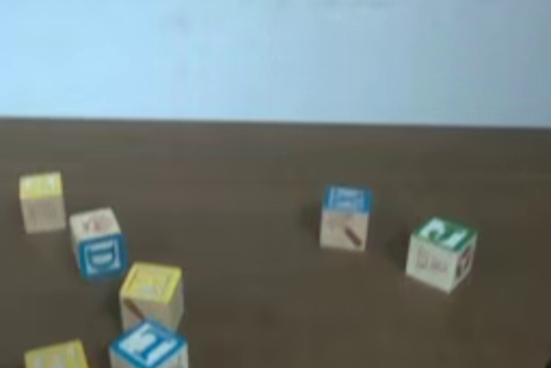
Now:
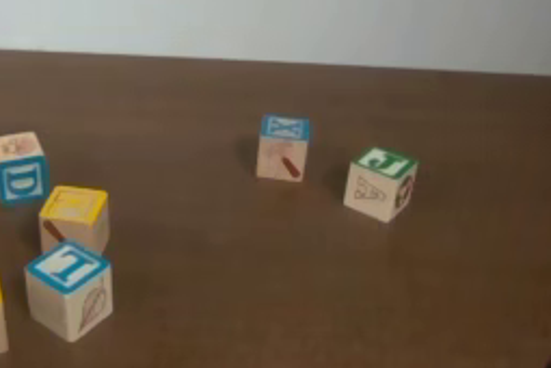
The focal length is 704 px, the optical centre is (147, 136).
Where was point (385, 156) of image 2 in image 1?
[444, 227]
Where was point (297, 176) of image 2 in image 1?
[359, 245]
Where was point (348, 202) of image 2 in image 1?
[411, 271]
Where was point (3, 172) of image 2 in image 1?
[84, 248]
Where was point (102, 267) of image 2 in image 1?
[179, 345]
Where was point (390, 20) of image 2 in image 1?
[447, 81]
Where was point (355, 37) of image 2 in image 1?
[414, 99]
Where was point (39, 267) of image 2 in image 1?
[123, 346]
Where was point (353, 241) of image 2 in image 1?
[416, 312]
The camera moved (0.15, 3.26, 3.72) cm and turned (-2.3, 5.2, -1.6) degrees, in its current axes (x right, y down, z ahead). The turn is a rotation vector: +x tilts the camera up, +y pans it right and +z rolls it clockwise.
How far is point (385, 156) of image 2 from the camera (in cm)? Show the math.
Match in image 1: (444, 227)
Lens distortion: small
Without the rotation = (444, 227) rotated by (2.3, -5.2, 1.6) degrees = (368, 203)
Shift in y = 203 - 156 = 47 px
Pixels from centre = 203 - 136 = 67 px
Depth = (focal length * move down - pixels from centre * move ahead) / shift = (704 * 3.26 - 67 * 3.72) / 47 = (2295.04 - 249.24) / 47 = 2045.8 / 47 = 43.5 cm
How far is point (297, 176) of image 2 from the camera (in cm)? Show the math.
Match in image 1: (359, 245)
Lens distortion: small
Without the rotation = (359, 245) rotated by (2.3, -5.2, 1.6) degrees = (287, 219)
Shift in y = 219 - 176 = 43 px
Pixels from centre = 219 - 136 = 83 px
Depth = (focal length * move down - pixels from centre * move ahead) / shift = (704 * 3.26 - 83 * 3.72) / 43 = (2295.04 - 308.76) / 43 = 1986.28 / 43 = 46.2 cm
